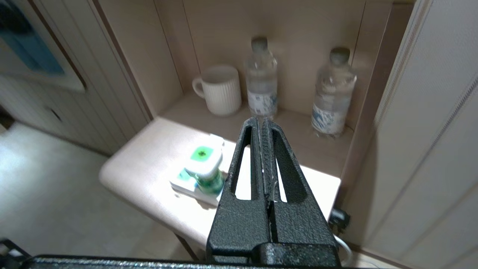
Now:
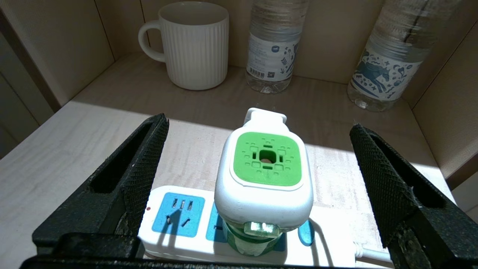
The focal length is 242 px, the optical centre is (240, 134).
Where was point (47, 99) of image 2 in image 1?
[148, 116]
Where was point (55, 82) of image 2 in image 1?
[152, 108]
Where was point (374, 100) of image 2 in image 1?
[320, 132]
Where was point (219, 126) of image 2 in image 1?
[225, 138]
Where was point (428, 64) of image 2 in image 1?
[358, 112]
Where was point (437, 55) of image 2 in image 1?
[362, 108]
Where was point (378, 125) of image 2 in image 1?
[318, 148]
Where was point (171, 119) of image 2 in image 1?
[202, 131]
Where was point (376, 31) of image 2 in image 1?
[316, 92]
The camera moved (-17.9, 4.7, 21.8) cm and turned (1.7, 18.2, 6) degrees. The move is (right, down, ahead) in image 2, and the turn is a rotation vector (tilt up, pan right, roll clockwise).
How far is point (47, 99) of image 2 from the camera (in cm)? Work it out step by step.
Match in image 1: (148, 116)
Lens distortion: small
Without the rotation = (148, 116) rotated by (-1.7, -18.2, -6) degrees = (43, 137)
Disparity in y = 137 - 99 = 38 px
Pixels from centre = 137 - 134 = 3 px
Depth = (focal length × move down - pixels from centre × move ahead) / disparity = (242 × 4.7 - 3 × 21.8) / 38 = (1137.4 - 65.4) / 38 = 1072 / 38 = 28.2 cm
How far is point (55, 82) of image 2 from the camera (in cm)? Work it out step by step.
Match in image 1: (152, 108)
Lens distortion: small
Without the rotation = (152, 108) rotated by (-1.7, -18.2, -6) degrees = (48, 127)
Disparity in y = 127 - 82 = 45 px
Pixels from centre = 127 - 134 = -7 px
Depth = (focal length × move down - pixels from centre × move ahead) / disparity = (242 × 4.7 - (-7) × 21.8) / 45 = (1137.4 - (-152.6)) / 45 = 1290 / 45 = 28.7 cm
